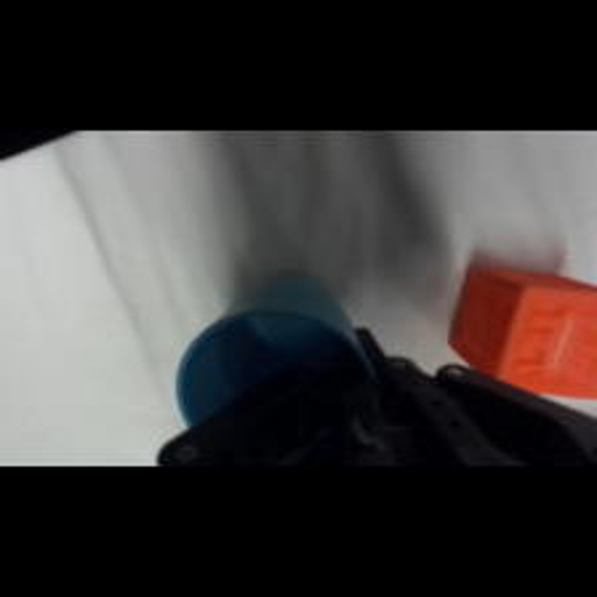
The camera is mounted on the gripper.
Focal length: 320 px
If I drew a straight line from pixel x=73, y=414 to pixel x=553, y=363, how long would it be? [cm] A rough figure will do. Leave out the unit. 30
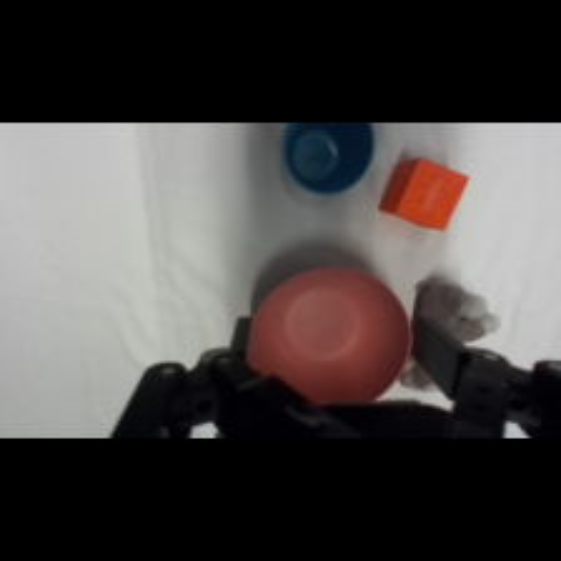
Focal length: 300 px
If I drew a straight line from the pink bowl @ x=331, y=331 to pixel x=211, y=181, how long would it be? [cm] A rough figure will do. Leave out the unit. 23
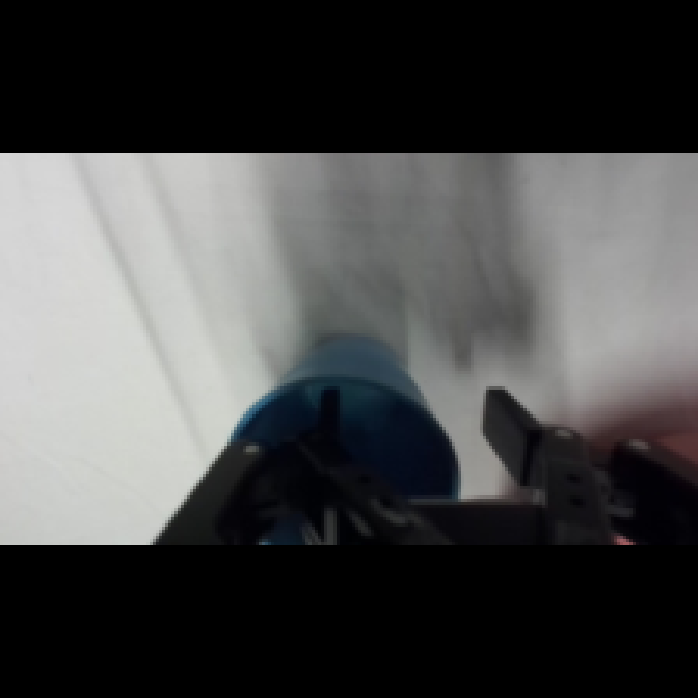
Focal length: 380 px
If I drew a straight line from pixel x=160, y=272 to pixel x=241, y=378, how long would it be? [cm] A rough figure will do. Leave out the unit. 7
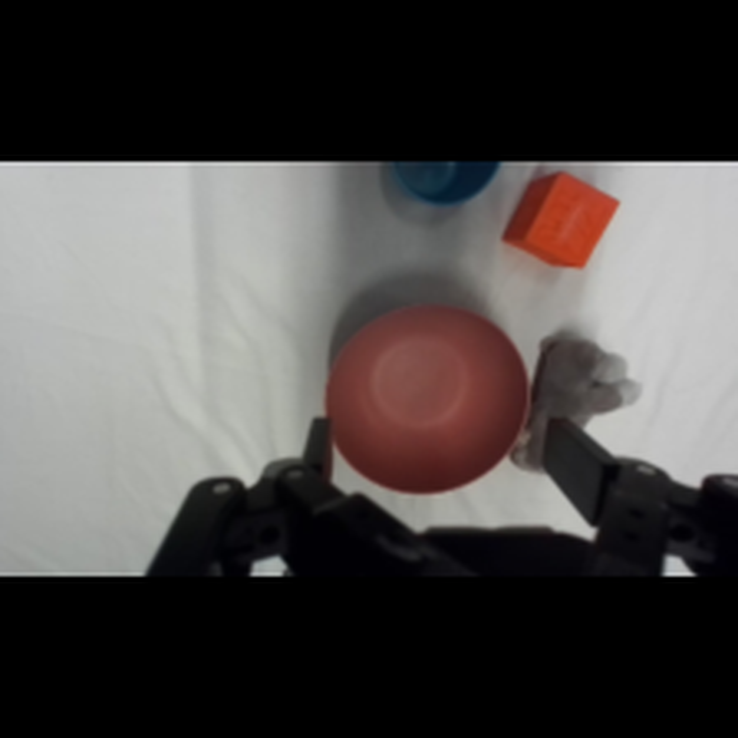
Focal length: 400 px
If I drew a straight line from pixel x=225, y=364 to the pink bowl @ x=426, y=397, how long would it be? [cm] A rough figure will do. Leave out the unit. 20
